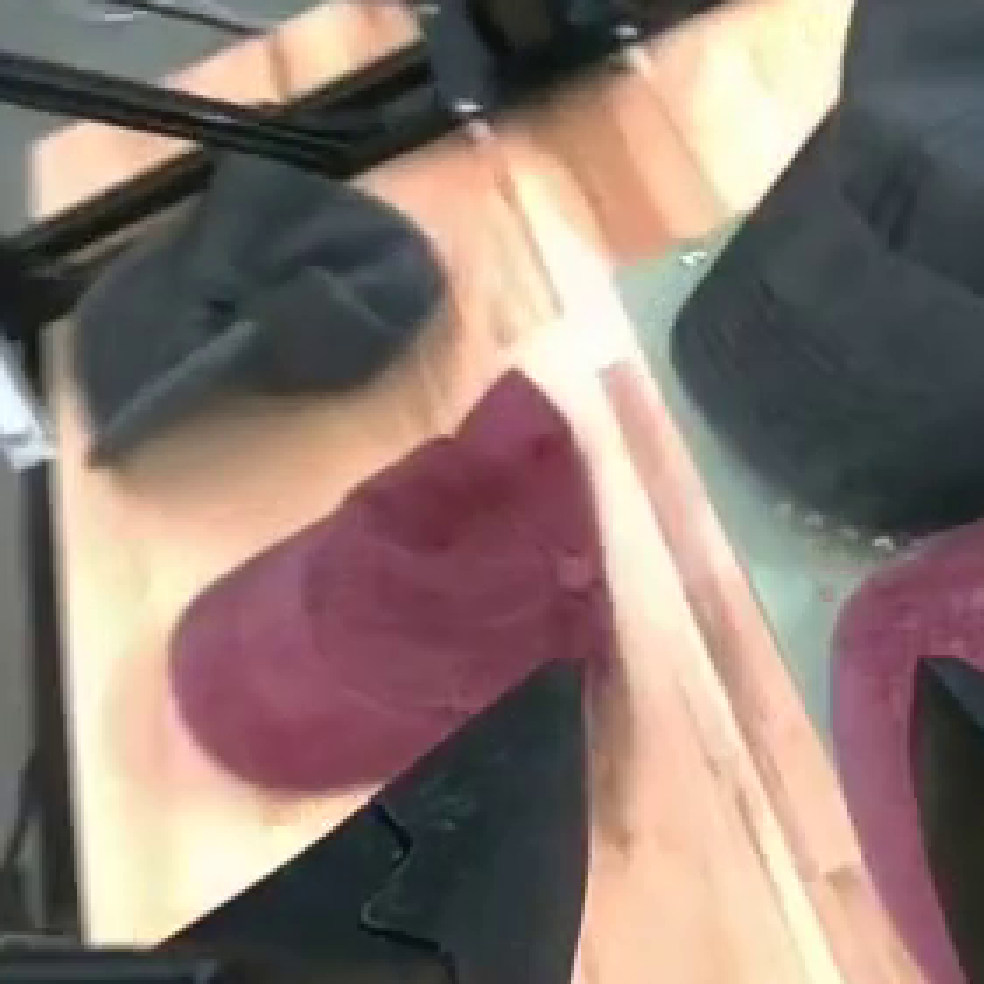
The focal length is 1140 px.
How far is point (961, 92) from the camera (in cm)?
29.8
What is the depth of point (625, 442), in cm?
56.7
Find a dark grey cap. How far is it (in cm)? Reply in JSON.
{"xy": [281, 239], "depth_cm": 67.3}
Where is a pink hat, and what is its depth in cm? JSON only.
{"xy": [393, 614], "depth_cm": 50.6}
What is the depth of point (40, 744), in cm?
57.3
